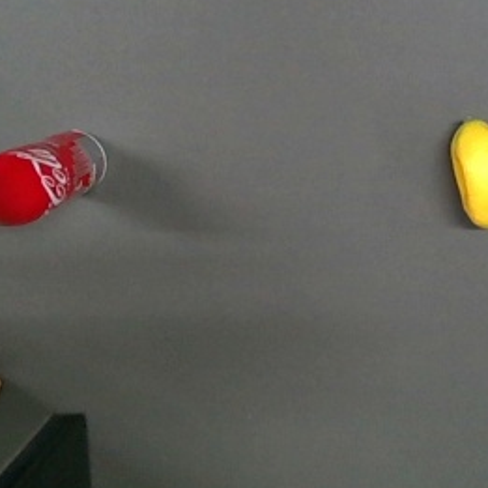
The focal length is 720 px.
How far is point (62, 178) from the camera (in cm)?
50.4
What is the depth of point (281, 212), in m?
0.60
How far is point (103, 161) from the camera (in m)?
0.59
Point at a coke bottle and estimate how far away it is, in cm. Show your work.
Pixel: (23, 180)
Edge pixels: (5, 151), (28, 220)
Apparent size = √((28 − 5)² + (220 − 151)²) = 73 px
Real size ≈ 5.0 cm
Depth = focal length × real size ÷ apparent size = 720 × 5.0 ÷ 73 = 49.3 cm
